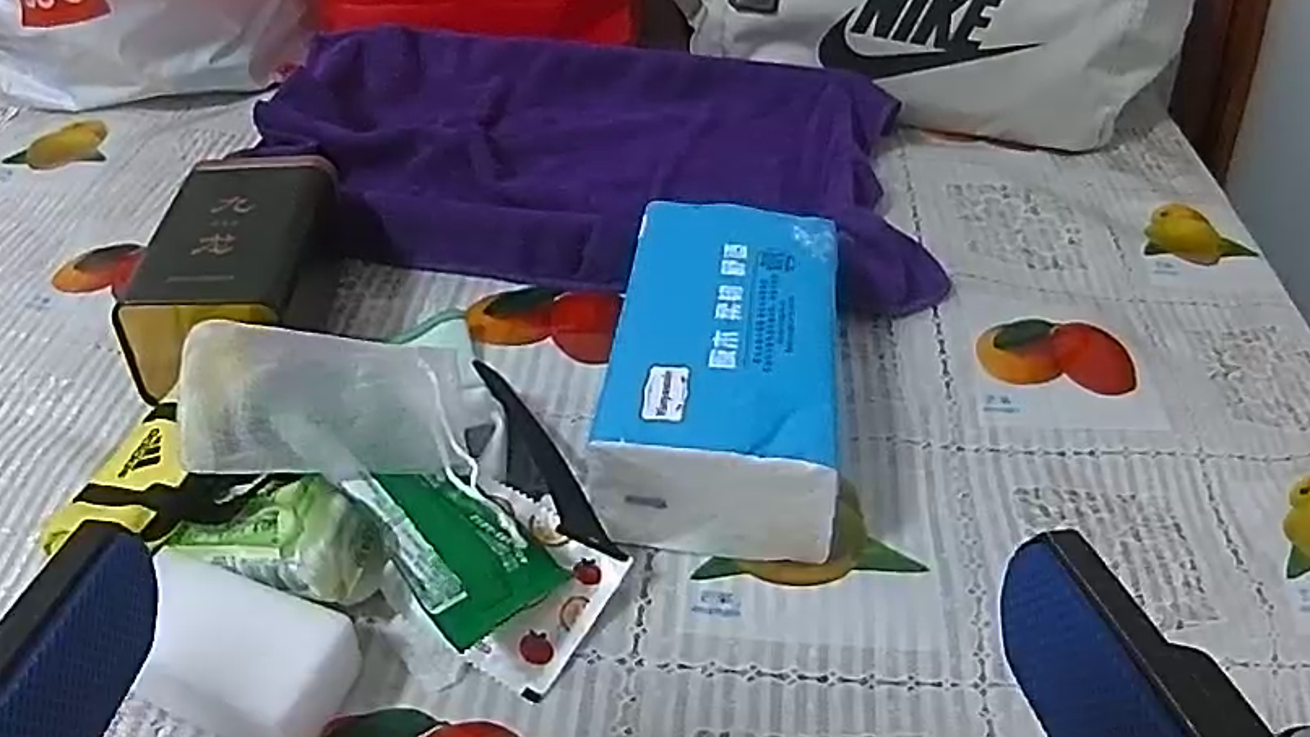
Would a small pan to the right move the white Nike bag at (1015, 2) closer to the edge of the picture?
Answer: no
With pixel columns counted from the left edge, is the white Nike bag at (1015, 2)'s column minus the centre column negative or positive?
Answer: positive
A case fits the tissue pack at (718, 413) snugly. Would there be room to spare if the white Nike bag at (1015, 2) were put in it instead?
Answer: no
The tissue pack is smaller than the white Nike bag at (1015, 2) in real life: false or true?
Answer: true
